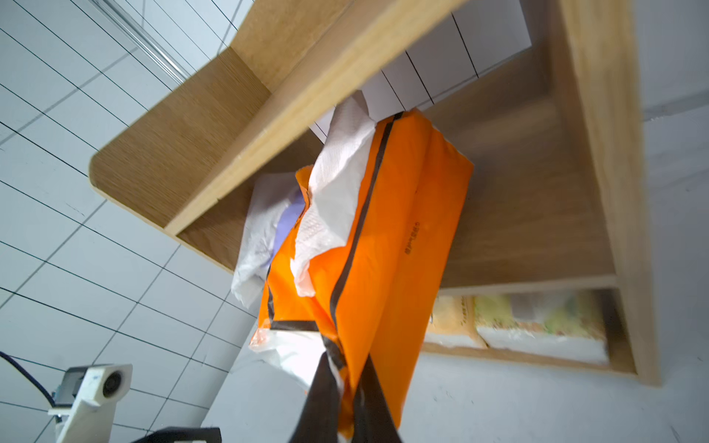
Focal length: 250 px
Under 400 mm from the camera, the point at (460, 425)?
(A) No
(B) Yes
(B)
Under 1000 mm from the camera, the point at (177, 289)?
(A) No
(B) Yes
(B)
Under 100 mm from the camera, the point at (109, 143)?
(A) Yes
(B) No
(B)
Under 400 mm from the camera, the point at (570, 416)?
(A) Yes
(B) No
(A)
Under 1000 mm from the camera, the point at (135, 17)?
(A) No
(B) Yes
(B)
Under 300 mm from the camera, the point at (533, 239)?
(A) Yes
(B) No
(A)
